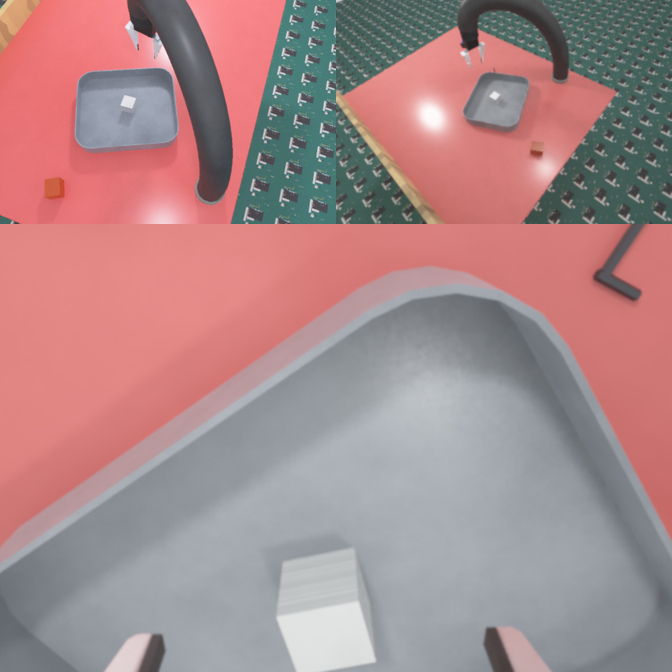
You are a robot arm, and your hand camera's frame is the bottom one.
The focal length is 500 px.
Q: Teleop check — nudging the hand 9 inches forward, would it still be short of the cube?
A: no
